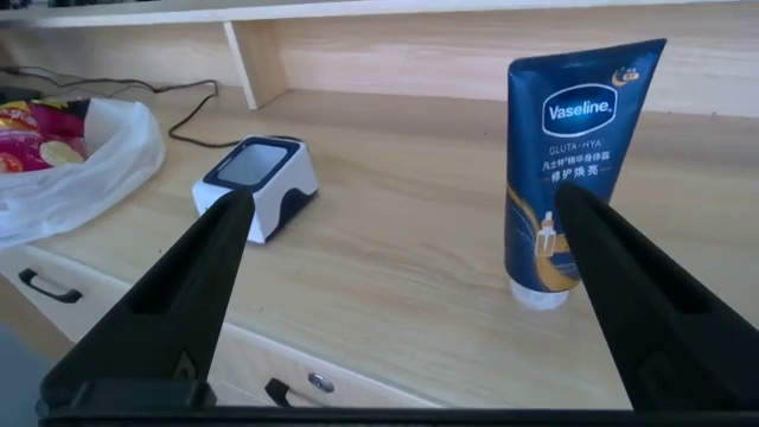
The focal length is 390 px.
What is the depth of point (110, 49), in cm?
98.7
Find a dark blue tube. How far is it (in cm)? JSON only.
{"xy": [571, 169], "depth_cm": 24.8}
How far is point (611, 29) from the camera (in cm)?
51.4
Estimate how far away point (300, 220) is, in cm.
45.9
